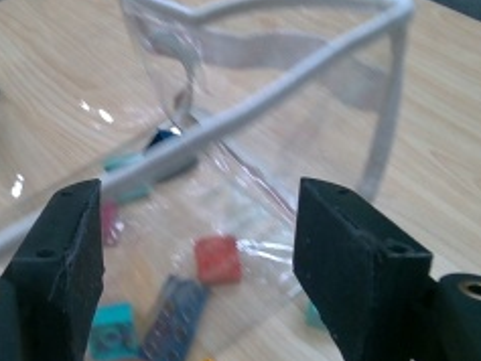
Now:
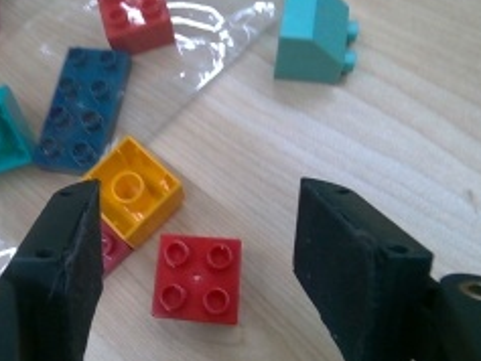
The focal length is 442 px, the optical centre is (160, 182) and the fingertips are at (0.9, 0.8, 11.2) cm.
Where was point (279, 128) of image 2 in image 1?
out of view
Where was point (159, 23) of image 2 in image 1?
[231, 267]
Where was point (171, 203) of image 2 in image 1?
out of view
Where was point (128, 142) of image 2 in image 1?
out of view
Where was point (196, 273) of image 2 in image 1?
out of view
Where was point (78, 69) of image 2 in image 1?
[175, 294]
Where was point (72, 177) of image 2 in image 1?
out of view
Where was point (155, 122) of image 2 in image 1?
[221, 341]
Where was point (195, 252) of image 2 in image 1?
out of view
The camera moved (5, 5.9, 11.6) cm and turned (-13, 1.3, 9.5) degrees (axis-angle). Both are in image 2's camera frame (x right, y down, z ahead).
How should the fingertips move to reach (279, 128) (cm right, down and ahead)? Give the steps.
In image 1: out of view, so can't triangulate
Estimated depth ≈ 19.8 cm
Right of the camera = (x - centre x) * depth / focal length = (279 - 160) * 19.8 / 442 = 5.3 cm
Down from the camera = (y - centre y) * depth / focal length = (128 - 182) * 19.8 / 442 = -2.4 cm
From the fingertips = (right, down, depth) - fingertips = (5.3, -2.4, 19.8) - (0.9, 0.8, 11.2) = (4.4, -3.2, 8.6) cm
Between the fingers? no
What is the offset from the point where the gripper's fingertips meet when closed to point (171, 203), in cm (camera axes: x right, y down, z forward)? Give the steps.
In image 1: out of view, so can't triangulate
Estimated depth ≈ 18.2 cm
Right of the camera = (x - centre x) * depth / focal length = (171 - 160) * 18.2 / 442 = 0.5 cm
Down from the camera = (y - centre y) * depth / focal length = (203 - 182) * 18.2 / 442 = 0.9 cm
From the fingertips = (right, down, depth) - fingertips = (0.5, 0.9, 18.2) - (0.9, 0.8, 11.2) = (-0.4, 0.1, 7.0) cm
Between the fingers? no
